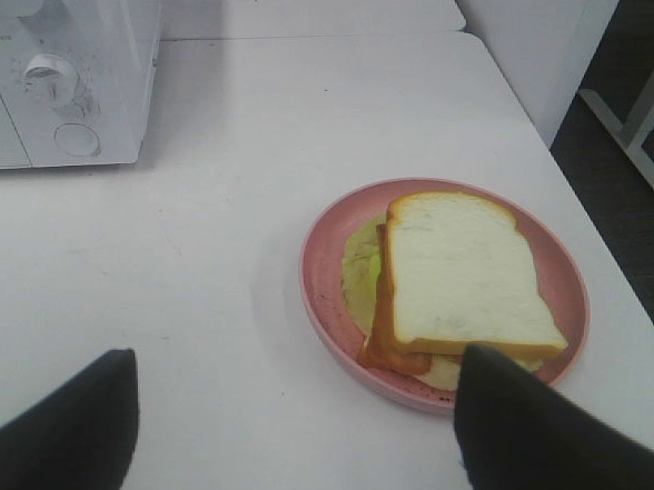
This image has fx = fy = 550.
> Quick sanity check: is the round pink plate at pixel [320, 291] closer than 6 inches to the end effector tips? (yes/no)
no
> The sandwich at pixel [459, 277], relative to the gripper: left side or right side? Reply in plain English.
Compared with the jaws, the sandwich at pixel [459, 277] is off to the right.
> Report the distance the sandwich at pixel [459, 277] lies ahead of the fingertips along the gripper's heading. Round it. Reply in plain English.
The gripper's remaining advance to be level with the sandwich at pixel [459, 277] is 10 inches.
